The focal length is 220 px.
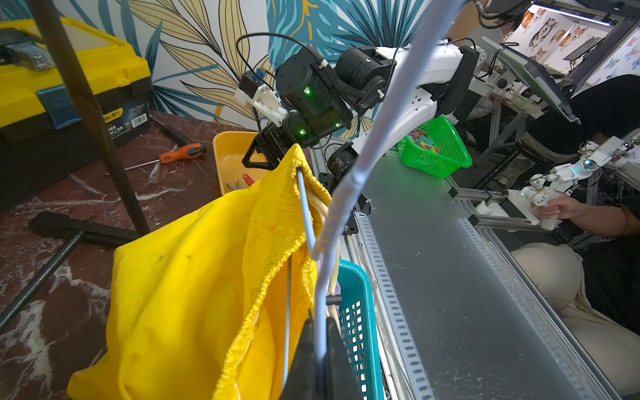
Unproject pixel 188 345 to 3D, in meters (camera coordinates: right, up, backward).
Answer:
(-0.116, -0.121, -0.198)

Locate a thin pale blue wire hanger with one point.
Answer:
(350, 179)

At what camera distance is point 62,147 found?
1.273ft

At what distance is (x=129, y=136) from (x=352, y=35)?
0.610 metres

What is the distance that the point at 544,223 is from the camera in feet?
2.636

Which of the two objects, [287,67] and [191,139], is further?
[191,139]

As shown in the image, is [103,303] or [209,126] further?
[209,126]

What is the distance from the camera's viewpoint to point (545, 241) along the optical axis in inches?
32.77

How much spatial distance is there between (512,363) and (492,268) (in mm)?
230

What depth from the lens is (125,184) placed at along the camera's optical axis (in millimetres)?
287

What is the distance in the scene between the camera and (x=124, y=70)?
0.438m

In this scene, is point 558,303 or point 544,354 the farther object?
point 558,303

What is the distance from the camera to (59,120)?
0.361 meters

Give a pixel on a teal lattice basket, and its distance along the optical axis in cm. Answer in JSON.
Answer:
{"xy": [357, 322], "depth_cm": 32.5}

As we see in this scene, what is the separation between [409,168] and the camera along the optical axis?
0.838 meters

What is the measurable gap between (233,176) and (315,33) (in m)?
0.420

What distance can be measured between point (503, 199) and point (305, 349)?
1082mm

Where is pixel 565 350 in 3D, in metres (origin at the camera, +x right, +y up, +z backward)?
(0.553, -0.319, -0.502)

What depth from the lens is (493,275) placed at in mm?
594
